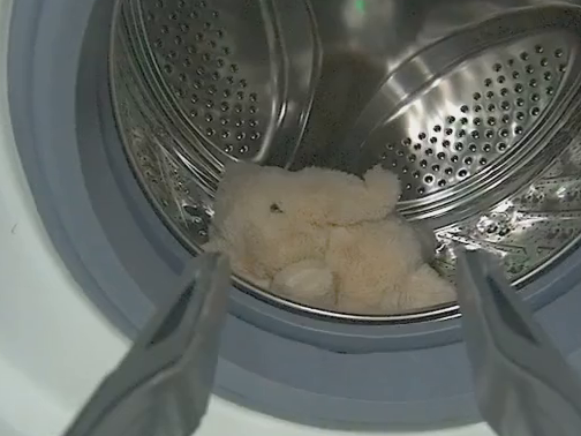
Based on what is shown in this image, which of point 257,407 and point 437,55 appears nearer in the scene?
point 257,407

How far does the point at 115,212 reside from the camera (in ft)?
0.955

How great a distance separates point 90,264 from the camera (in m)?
0.282

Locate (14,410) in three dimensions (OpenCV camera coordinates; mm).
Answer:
(-149, 104, 319)

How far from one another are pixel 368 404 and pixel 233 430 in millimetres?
82

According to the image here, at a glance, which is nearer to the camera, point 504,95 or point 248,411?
point 248,411

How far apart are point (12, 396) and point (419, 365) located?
230 mm

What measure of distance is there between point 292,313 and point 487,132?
0.369 meters

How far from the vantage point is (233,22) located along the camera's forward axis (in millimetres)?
580

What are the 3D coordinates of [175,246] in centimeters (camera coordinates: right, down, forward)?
(-7.0, 1.8, 35.4)

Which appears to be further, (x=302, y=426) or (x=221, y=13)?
(x=221, y=13)

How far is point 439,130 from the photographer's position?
2.097 feet

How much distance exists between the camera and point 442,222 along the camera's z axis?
635mm

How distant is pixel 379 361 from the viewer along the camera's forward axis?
1.154 feet

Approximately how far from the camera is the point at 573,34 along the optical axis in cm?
57.8

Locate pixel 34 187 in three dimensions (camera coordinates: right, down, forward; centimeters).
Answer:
(-11.3, -1.3, 26.4)

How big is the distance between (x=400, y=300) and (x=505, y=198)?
9.73 inches

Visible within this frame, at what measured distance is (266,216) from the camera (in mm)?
470

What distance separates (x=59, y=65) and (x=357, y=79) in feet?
1.401

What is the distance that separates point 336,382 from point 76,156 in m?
0.187

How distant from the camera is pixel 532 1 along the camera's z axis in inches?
22.32
